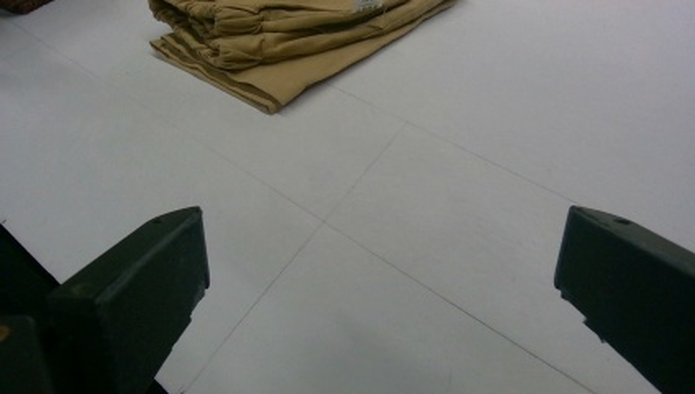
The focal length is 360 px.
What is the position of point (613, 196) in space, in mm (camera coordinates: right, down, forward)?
(158, -1, 208)

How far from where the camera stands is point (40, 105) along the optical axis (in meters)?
0.257

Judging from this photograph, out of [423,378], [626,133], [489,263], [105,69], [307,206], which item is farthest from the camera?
[105,69]

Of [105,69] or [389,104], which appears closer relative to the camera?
[389,104]

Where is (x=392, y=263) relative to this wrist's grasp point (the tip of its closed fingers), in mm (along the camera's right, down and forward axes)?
(16, 26, 76)

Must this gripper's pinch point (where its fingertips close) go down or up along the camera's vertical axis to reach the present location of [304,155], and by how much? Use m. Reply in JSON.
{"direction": "up", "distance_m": 0.036}

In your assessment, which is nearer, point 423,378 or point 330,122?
point 423,378

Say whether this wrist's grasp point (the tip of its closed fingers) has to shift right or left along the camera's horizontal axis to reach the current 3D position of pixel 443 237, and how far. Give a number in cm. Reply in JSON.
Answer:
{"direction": "right", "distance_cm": 4.5}

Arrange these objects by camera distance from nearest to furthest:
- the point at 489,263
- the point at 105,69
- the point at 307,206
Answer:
1. the point at 489,263
2. the point at 307,206
3. the point at 105,69

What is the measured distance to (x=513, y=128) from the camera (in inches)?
9.34

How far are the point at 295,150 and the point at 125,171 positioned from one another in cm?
10.8

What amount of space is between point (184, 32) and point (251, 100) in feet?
0.261

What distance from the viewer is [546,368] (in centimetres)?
16.0

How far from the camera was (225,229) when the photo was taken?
201mm

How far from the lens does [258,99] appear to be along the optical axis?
24.8 cm

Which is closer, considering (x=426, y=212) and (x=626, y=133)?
(x=426, y=212)

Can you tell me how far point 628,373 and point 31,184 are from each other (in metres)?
0.339

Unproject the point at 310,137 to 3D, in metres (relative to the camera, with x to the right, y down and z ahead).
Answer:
(-0.023, -0.040, 0.236)

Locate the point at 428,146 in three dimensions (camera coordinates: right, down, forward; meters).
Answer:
(0.053, -0.033, 0.230)

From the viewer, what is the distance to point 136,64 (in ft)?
0.916

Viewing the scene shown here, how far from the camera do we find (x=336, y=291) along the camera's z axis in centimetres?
18.1

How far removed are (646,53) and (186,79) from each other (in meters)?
0.359

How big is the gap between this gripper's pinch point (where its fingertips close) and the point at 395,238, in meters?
0.087

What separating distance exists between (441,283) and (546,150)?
0.388ft

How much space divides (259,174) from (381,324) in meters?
0.114

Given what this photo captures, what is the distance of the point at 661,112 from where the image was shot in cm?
24.4

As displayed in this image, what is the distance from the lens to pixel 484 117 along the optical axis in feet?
0.797
